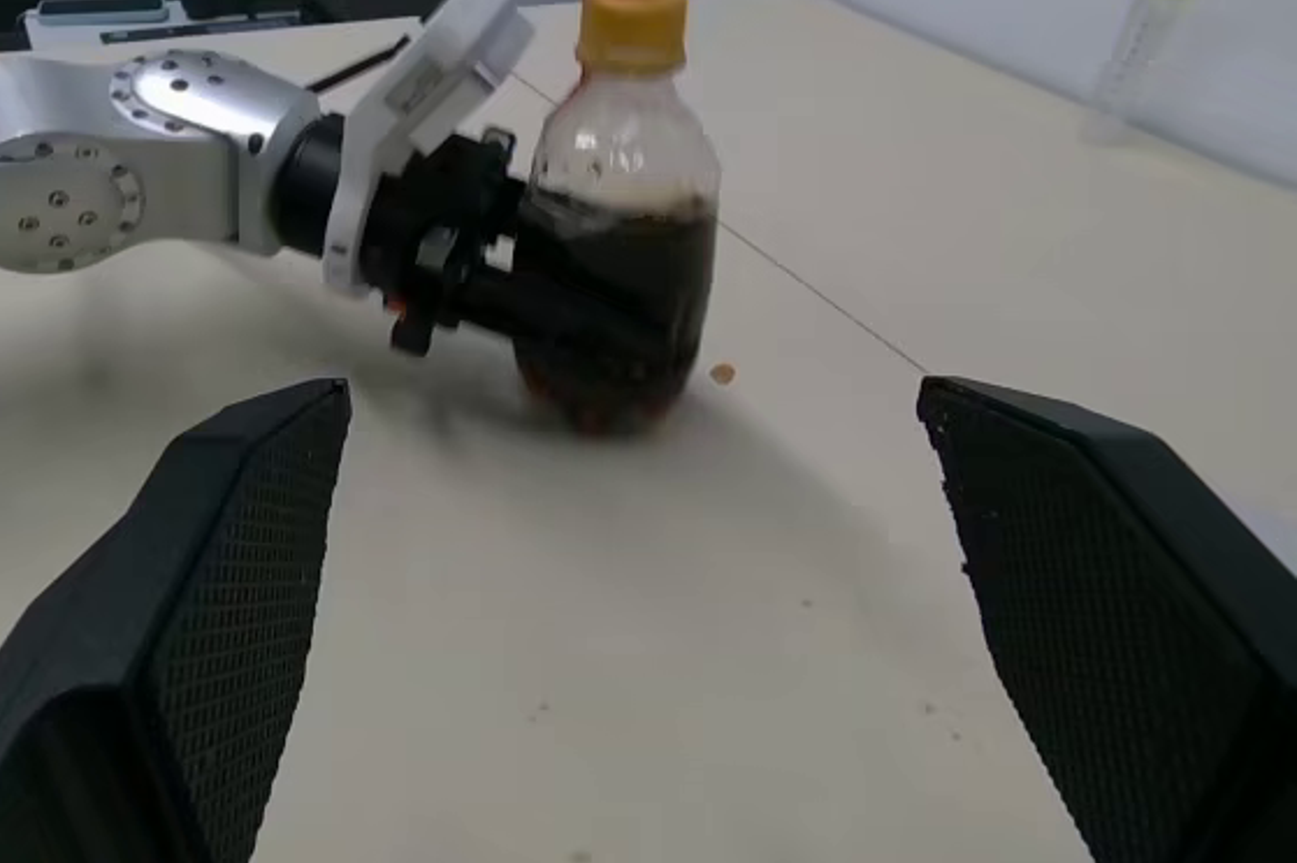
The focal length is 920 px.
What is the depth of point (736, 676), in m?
0.263
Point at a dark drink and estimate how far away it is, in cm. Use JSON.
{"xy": [650, 263], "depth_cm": 29.9}
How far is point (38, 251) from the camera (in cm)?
29.2
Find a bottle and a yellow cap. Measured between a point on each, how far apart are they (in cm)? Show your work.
Bottle: at (618, 216), depth ≈ 29.2 cm
Yellow cap: at (634, 12), depth ≈ 27.9 cm
Gap in the image plane ≈ 6.1 cm
Depth gap = 29.2 - 27.9 = 1.3 cm
Total distance = √(gap in the image plane² + depth gap²) = √(6.1² + 1.3²) = 6.2 cm
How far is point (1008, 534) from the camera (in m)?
0.084
